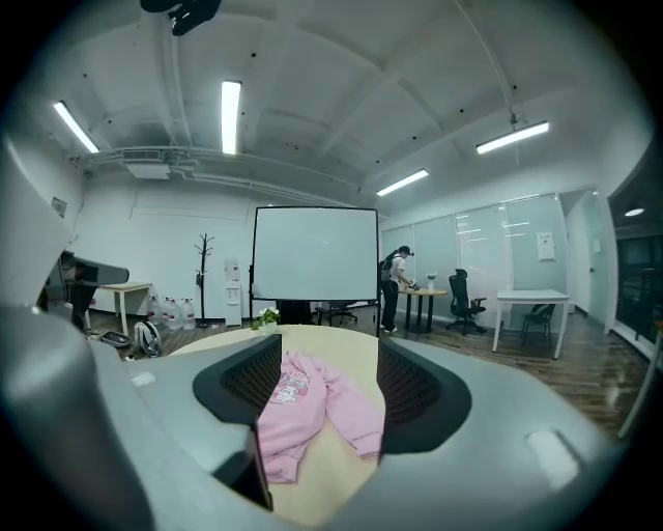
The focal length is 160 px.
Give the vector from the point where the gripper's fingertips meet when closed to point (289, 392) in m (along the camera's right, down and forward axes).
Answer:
(-0.104, 0.319, 0.254)

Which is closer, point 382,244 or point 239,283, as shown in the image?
point 239,283

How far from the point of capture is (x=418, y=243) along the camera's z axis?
3639 mm

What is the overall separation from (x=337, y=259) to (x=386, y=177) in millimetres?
3511

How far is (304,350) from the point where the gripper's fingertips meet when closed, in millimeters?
651

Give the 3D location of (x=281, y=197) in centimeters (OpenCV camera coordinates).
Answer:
(-112.6, -150.5, 347.5)

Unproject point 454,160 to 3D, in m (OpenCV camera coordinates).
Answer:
(2.840, -2.291, 2.620)

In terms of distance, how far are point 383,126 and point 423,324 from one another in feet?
13.04

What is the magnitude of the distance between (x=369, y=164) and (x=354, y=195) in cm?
102.4

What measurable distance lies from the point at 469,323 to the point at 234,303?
445.3 cm

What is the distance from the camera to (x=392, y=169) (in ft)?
10.46

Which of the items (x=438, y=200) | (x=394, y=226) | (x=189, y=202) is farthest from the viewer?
(x=394, y=226)

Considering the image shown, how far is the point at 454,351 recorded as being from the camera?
1.64 metres

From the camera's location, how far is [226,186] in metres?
2.87

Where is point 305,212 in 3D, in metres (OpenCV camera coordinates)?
(-0.224, -0.463, 1.429)

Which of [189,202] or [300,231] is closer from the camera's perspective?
[300,231]

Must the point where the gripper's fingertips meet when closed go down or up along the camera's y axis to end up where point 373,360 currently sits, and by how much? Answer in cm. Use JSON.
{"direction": "down", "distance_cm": 34.3}

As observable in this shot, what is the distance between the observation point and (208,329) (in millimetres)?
2250

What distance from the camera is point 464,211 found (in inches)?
104.05

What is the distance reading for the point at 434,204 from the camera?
325.0 centimetres

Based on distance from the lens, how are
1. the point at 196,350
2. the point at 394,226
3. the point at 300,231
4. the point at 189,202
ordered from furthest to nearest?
1. the point at 394,226
2. the point at 189,202
3. the point at 300,231
4. the point at 196,350

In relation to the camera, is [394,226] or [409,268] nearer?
[409,268]

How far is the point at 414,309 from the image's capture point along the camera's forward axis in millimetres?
3483

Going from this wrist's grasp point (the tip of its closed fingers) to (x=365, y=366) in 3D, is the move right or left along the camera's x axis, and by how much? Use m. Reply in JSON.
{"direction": "right", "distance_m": 0.143}

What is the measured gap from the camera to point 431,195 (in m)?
3.31

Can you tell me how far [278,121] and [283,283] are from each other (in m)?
2.84

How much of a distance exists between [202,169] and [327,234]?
3.11 meters
